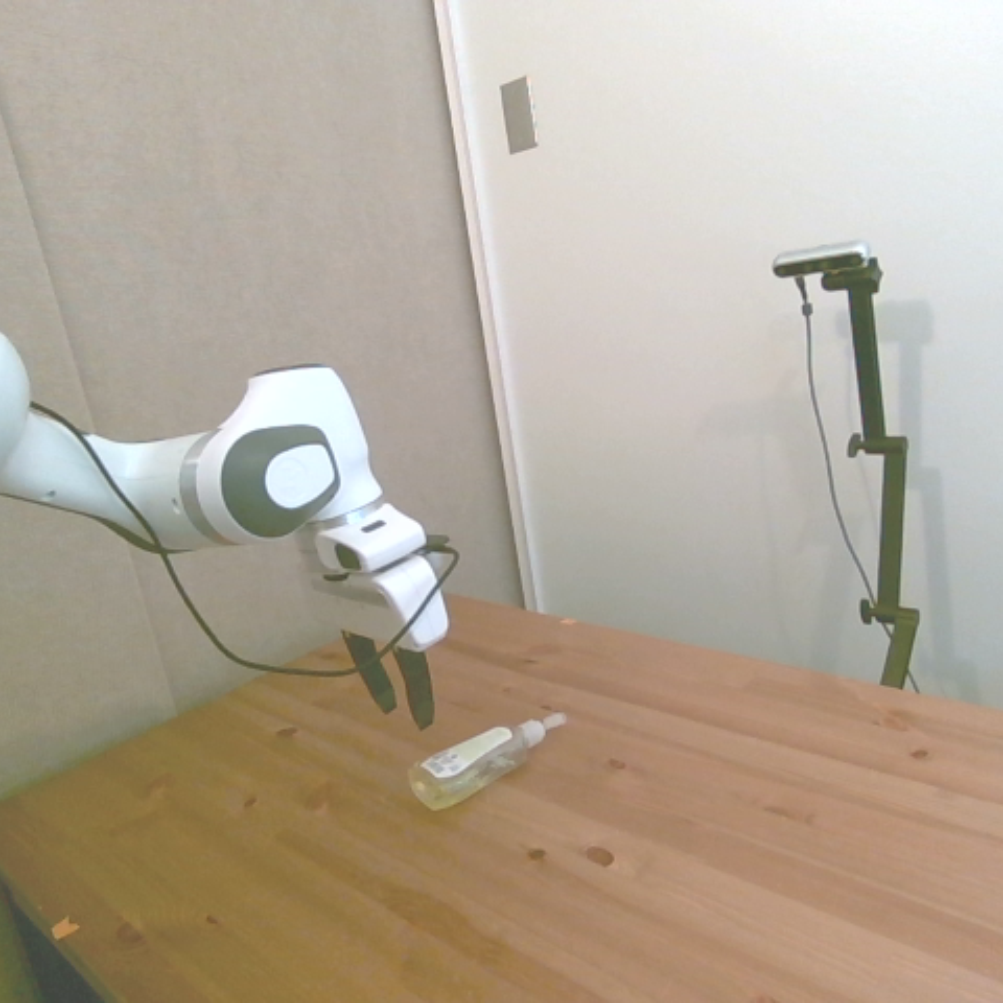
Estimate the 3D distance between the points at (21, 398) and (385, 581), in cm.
29.4
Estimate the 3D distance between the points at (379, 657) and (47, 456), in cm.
34.9
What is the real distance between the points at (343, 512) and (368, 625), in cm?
11.3
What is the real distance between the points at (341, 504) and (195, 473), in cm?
12.6
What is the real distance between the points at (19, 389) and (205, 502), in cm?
16.0
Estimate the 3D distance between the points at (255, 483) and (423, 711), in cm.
28.2
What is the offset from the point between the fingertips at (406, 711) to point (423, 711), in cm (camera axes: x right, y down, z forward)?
2.2, -0.8, -3.3
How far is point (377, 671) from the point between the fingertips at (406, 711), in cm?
4.9
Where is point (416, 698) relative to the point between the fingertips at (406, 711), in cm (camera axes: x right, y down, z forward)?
1.7, -2.2, -4.2
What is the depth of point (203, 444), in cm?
63.9
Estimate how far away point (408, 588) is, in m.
0.699
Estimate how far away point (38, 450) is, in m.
0.594
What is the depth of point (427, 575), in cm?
71.2
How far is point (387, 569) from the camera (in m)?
0.701
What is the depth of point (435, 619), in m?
0.713
